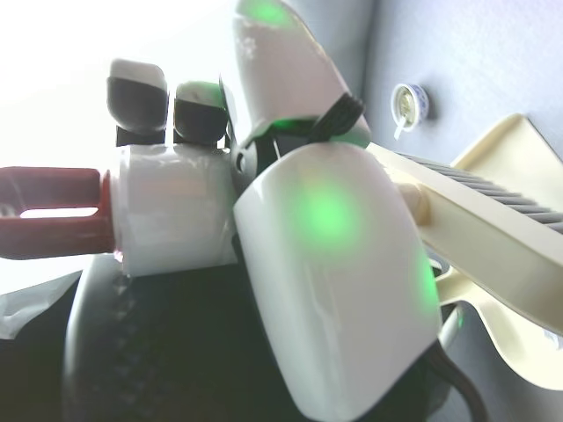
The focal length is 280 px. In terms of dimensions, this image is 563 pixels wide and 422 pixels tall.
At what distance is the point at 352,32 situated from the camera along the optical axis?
28.1 centimetres

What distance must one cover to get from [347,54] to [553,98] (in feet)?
0.677

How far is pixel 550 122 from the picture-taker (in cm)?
16.0

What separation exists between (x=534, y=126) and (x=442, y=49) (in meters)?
0.096

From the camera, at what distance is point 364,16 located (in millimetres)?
272

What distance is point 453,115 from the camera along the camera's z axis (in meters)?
0.229

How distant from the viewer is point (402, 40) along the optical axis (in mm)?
252

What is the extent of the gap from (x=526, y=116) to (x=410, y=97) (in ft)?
0.334

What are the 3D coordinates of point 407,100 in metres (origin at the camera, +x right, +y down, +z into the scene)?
(0.117, -0.118, 0.258)

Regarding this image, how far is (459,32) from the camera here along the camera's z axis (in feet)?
0.641

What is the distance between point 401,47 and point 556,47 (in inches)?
5.49

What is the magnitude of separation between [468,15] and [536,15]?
49 mm

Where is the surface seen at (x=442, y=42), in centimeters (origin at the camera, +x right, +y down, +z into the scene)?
(12.7, -14.6, 21.3)

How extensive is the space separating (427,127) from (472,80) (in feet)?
0.220

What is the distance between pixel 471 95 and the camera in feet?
0.678

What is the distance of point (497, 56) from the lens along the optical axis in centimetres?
17.6

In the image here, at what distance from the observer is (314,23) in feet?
0.872

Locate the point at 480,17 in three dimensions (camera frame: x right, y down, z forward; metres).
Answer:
(0.133, -0.141, 0.176)
